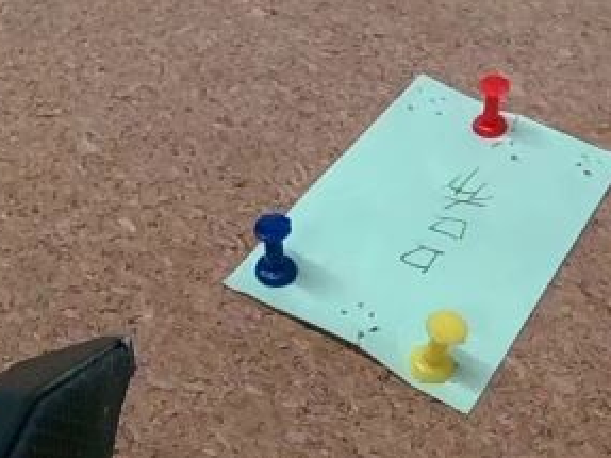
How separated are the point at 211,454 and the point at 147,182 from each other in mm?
64

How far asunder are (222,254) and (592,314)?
0.227ft

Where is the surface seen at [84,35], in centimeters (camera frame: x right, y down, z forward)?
(-5.3, -4.7, 20.7)

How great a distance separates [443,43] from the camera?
207 millimetres

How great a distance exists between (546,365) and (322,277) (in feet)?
0.14

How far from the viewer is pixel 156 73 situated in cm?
19.7

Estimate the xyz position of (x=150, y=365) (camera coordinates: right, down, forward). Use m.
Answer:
(-0.026, 0.023, 0.141)

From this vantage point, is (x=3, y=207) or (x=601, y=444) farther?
(x=3, y=207)

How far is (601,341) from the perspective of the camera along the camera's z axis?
0.475ft

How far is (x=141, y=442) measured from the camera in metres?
0.13

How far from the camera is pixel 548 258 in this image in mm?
158

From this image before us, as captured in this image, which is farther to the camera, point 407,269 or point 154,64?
point 154,64

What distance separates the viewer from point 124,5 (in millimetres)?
216

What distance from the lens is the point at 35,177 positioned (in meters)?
0.17

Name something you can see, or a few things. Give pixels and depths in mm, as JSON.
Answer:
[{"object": "green note", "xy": [428, 241], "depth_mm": 161}]

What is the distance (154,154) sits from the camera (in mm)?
178

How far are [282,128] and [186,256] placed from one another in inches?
1.62
